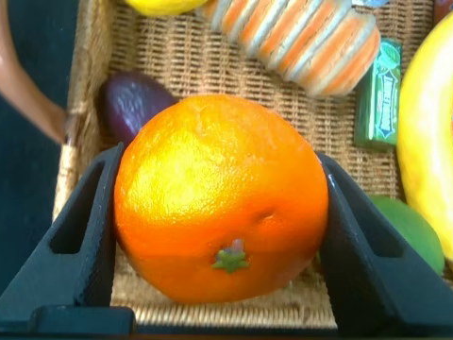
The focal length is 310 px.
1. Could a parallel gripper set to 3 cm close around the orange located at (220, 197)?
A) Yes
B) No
B
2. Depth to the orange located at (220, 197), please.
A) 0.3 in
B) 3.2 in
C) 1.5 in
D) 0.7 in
B
